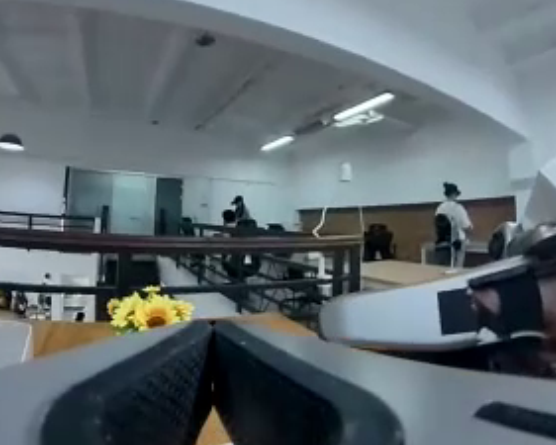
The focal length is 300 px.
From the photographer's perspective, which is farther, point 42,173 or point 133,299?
point 42,173

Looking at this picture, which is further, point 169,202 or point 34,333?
point 169,202

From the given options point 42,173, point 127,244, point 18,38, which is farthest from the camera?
point 42,173

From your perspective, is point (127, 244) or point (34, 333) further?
point (127, 244)

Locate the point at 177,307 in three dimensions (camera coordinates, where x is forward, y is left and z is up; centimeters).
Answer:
(57.2, 19.6, -17.6)

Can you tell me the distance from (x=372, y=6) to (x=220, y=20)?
4.441ft

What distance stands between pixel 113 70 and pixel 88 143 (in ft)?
6.811

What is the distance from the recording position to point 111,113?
17.699 ft

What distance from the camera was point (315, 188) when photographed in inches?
282.71

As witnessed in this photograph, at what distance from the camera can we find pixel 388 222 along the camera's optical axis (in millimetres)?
5632

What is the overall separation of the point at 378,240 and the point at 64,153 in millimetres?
6427

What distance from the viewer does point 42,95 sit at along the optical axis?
4.238 m

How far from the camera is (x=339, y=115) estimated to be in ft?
15.687

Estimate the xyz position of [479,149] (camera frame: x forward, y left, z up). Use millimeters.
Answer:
(4323, -3179, 1025)

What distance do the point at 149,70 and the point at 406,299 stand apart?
520.0cm

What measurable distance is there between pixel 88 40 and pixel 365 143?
5432 mm

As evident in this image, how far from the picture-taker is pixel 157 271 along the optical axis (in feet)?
19.529

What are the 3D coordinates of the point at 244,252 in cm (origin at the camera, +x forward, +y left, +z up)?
(144.0, 15.9, -14.5)

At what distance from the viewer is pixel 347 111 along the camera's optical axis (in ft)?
15.277

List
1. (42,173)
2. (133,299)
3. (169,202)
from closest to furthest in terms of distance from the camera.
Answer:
(133,299), (42,173), (169,202)

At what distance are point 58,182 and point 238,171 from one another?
412.7cm

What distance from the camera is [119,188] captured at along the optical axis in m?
6.259

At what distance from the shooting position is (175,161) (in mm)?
6367
